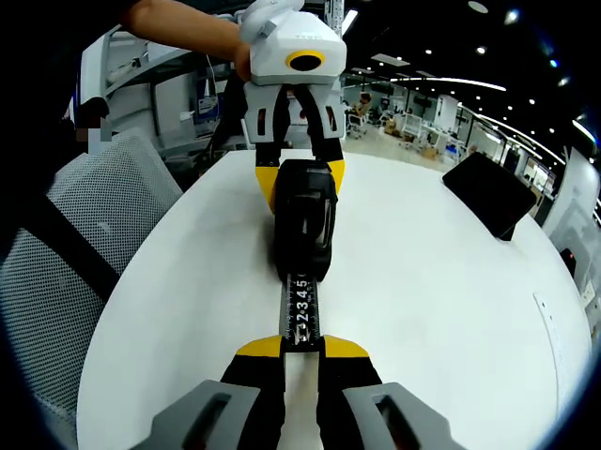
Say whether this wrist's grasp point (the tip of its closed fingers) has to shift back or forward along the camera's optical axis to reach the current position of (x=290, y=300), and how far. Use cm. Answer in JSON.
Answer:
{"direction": "forward", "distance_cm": 1.9}

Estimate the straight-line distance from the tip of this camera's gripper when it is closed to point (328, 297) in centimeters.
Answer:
4.1

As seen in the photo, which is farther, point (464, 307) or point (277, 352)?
point (464, 307)

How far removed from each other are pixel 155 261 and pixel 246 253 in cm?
10.9

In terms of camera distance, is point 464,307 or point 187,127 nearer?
point 464,307

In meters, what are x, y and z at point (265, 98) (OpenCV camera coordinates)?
(-0.034, -0.126, 0.145)

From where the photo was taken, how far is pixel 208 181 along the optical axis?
321 millimetres

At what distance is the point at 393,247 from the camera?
0.21 meters

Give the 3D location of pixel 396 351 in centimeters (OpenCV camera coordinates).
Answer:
(7.2, 8.7, 12.3)

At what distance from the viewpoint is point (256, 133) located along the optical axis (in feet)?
0.51

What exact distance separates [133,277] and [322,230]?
20.4 centimetres

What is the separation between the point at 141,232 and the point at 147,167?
0.10 meters

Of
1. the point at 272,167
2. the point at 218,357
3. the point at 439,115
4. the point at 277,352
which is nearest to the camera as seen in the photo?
the point at 277,352

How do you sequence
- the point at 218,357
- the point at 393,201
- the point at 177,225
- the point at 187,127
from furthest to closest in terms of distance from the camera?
the point at 187,127, the point at 393,201, the point at 177,225, the point at 218,357

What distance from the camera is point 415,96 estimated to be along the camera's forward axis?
12.160ft

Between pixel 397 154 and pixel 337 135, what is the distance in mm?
3670

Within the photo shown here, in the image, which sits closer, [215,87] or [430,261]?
[430,261]

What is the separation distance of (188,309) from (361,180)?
0.33 m

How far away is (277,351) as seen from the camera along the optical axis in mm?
85

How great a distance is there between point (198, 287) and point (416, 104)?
612.3cm

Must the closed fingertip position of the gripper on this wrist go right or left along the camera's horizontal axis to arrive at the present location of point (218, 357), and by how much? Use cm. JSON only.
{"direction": "left", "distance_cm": 6.5}

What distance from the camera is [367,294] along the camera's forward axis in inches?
6.43

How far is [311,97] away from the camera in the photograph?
0.15m

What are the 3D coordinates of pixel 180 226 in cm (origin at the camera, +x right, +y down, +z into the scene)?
(-15.8, -1.5, 22.2)

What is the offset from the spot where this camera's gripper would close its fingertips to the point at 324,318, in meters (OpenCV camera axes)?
(0.012, 0.001, 0.020)

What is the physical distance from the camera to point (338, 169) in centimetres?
18.0

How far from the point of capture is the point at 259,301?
154mm
